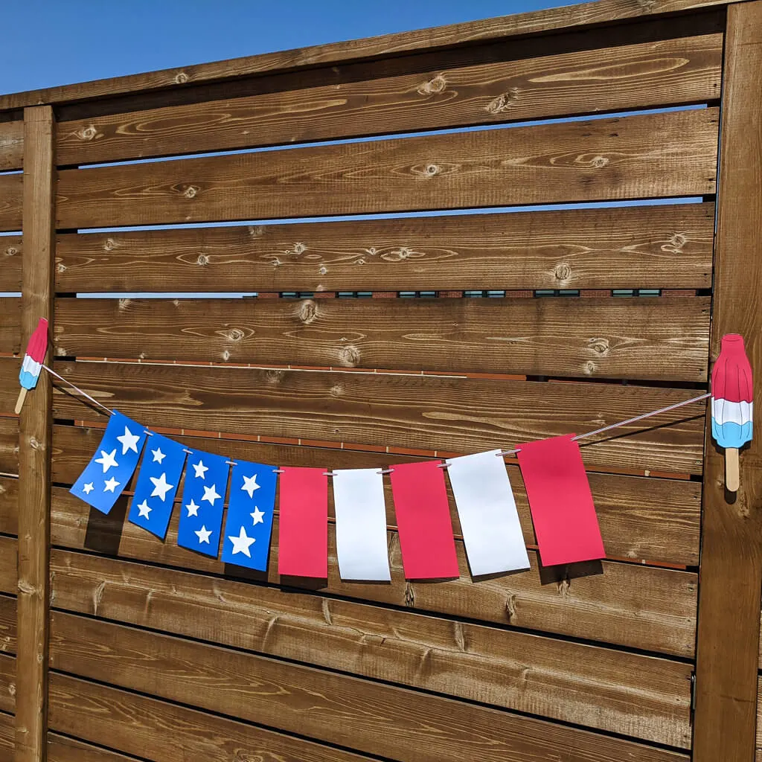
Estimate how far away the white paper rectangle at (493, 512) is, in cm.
170.1
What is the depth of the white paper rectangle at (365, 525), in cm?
181.2
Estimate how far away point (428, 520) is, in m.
1.745
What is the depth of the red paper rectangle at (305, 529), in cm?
186.5
